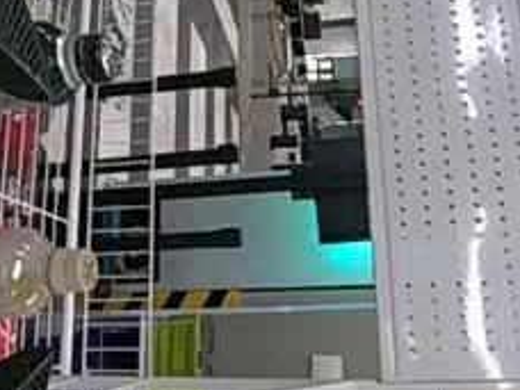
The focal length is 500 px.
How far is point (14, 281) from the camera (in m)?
0.322
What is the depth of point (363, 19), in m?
0.570
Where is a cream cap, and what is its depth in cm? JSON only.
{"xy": [71, 270], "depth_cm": 32.9}
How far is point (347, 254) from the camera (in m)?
2.202
